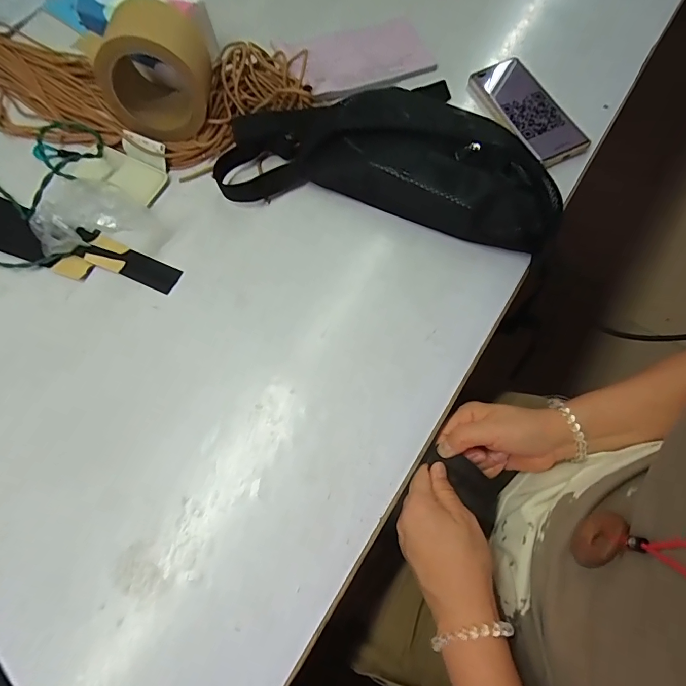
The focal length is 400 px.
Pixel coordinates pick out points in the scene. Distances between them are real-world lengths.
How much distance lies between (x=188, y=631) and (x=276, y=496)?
12.0 centimetres

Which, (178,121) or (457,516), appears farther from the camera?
(178,121)

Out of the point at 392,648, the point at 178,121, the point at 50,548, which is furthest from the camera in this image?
the point at 178,121

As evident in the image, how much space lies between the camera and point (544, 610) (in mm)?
279

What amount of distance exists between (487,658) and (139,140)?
23.24 inches

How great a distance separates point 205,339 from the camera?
39.9 cm

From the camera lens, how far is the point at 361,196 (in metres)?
0.45

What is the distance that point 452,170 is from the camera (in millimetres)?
413

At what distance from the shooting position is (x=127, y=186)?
18.59 inches

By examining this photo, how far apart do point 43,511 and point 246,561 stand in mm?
177

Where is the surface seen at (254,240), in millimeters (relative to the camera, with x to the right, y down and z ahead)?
(-96, -112, 449)

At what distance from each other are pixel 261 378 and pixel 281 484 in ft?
0.33

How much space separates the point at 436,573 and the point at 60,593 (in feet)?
0.99

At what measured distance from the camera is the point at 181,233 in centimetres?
45.4

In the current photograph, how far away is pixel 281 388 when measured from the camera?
1.259ft

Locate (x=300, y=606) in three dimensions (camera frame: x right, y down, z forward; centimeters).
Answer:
(-3.4, 21.5, 31.2)

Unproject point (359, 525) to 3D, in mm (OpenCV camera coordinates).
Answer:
(15, 160, 335)

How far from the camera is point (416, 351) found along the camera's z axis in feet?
1.31

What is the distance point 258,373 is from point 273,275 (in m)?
0.11

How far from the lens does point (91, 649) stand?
306mm

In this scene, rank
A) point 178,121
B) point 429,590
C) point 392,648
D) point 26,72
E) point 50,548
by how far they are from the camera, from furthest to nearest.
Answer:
point 26,72
point 178,121
point 392,648
point 50,548
point 429,590

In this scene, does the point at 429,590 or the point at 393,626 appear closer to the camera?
the point at 429,590
